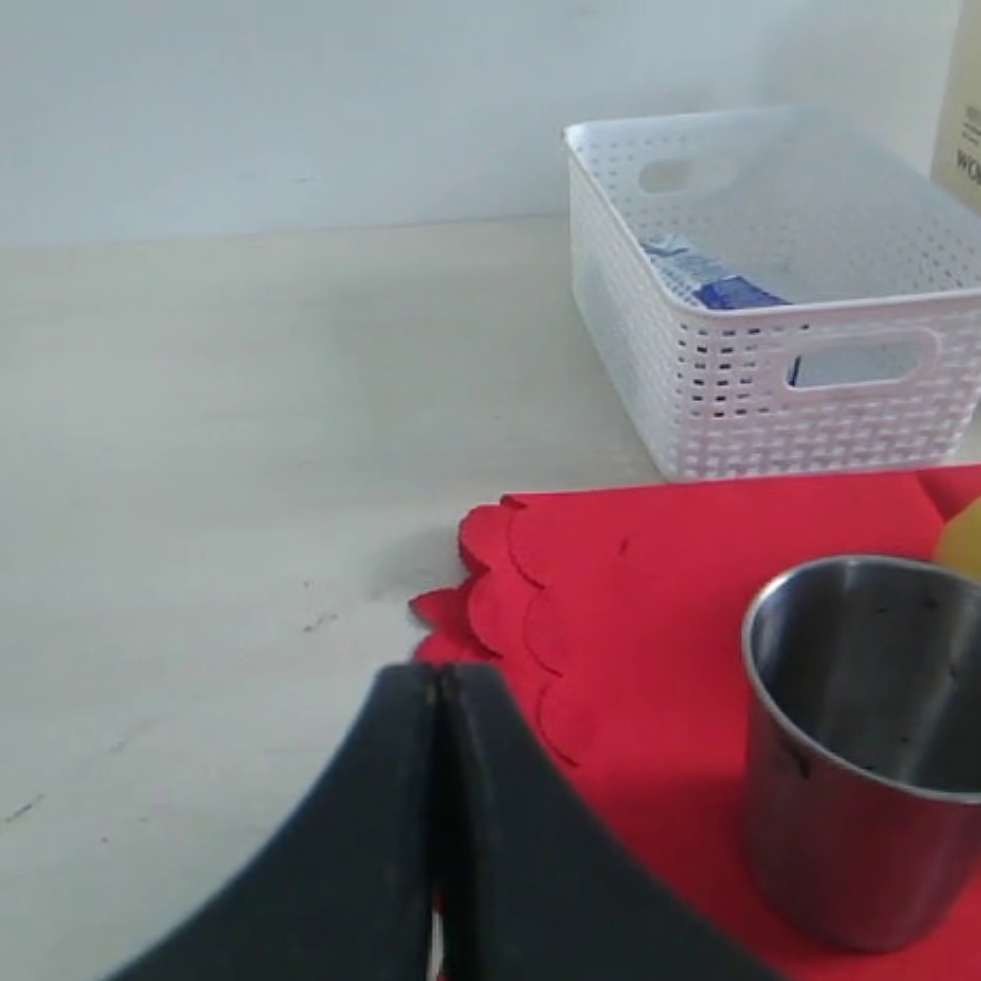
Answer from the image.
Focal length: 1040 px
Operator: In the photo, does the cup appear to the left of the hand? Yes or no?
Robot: no
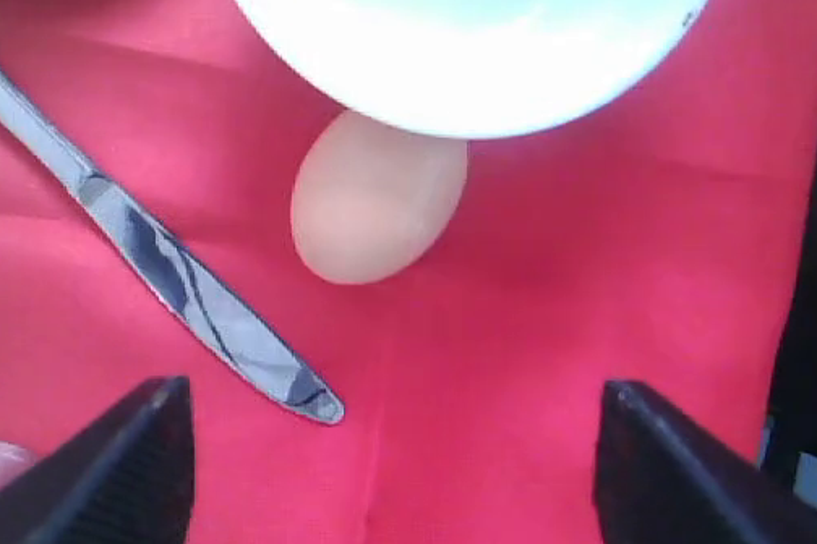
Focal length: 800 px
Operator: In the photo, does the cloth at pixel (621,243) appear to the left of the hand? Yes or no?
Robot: no
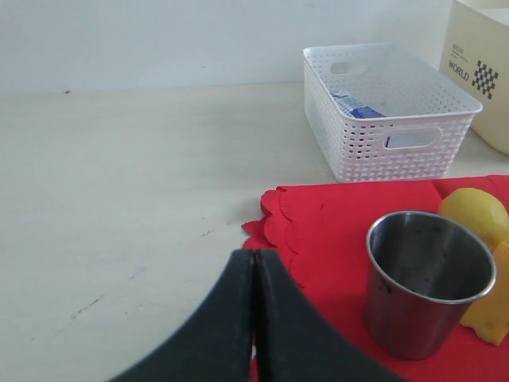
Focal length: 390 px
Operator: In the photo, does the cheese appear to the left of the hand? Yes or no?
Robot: no
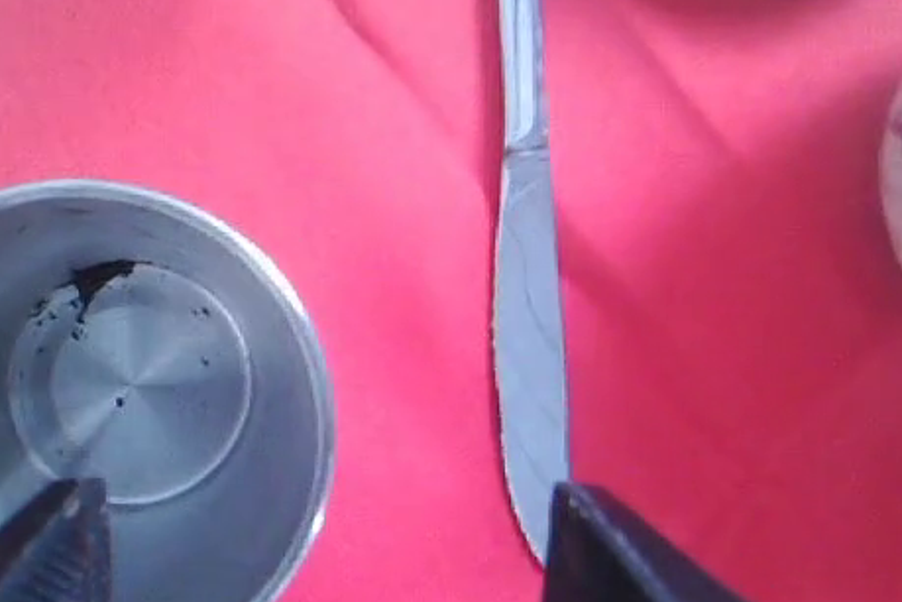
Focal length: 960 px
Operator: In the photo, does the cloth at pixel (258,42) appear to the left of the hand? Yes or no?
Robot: yes
